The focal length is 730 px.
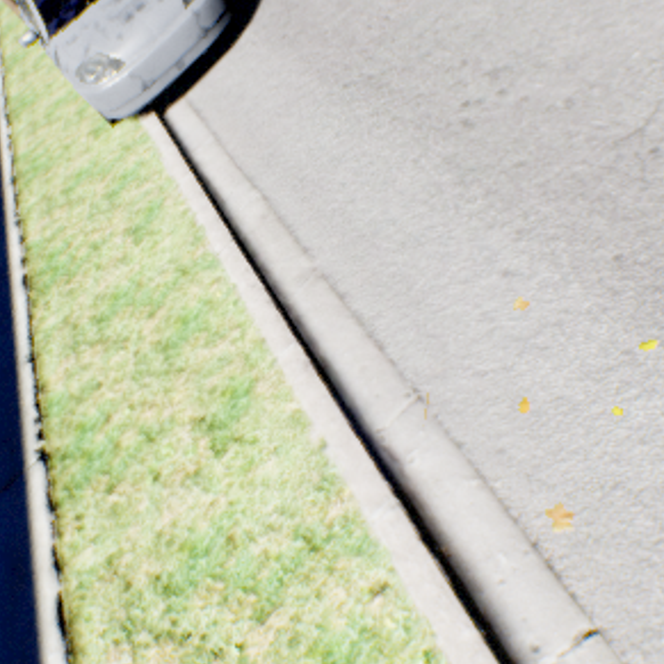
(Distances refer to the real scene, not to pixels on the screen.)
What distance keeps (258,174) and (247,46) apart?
2248mm

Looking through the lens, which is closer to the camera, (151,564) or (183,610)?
(183,610)

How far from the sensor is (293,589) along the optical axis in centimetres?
352

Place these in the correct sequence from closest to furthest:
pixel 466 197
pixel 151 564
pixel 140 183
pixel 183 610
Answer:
pixel 183 610 < pixel 151 564 < pixel 466 197 < pixel 140 183

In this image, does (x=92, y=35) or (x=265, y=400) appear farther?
(x=92, y=35)

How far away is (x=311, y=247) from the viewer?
5.03 m

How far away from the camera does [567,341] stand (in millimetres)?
3581

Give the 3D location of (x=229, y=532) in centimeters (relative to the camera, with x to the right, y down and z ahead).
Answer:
(-57, 107, 392)

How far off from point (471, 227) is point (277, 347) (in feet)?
4.40

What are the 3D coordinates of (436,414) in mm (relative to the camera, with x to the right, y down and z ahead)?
(495, 398, 3759)

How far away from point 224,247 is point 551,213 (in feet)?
7.89

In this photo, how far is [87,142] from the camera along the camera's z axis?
8.32 metres

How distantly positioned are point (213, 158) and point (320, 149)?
1379 millimetres

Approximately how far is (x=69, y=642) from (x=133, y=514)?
0.79m

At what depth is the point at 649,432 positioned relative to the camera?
10.4 feet

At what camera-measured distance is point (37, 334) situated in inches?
253

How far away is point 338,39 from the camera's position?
20.9 feet

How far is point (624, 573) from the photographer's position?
294cm

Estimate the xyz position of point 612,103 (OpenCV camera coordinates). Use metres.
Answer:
(1.51, -1.27, 4.20)

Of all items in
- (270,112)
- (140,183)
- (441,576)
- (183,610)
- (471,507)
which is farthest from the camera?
(140,183)

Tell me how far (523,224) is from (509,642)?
2117 mm

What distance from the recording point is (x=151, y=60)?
7.09 meters

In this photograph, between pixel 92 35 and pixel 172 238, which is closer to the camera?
pixel 172 238
